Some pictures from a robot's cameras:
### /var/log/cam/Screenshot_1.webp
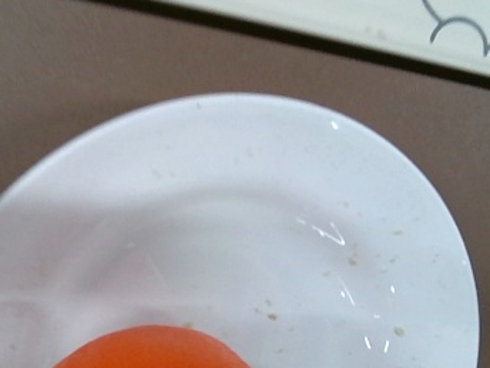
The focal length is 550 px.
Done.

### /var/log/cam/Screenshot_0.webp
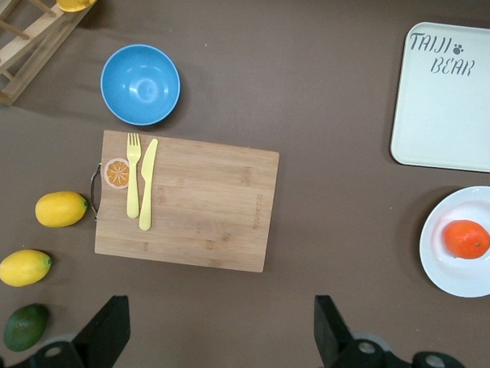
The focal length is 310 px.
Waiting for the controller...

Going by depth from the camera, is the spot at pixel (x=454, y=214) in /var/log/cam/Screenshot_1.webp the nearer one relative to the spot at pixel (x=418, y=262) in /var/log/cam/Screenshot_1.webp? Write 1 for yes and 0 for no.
0
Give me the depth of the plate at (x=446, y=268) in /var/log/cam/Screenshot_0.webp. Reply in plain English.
The depth is 641 mm.
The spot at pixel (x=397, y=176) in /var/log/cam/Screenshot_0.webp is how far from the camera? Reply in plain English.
About 620 mm.
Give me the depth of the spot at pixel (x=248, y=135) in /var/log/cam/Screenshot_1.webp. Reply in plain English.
About 194 mm.
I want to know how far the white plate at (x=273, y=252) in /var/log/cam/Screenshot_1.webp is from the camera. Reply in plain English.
Looks like 228 mm.
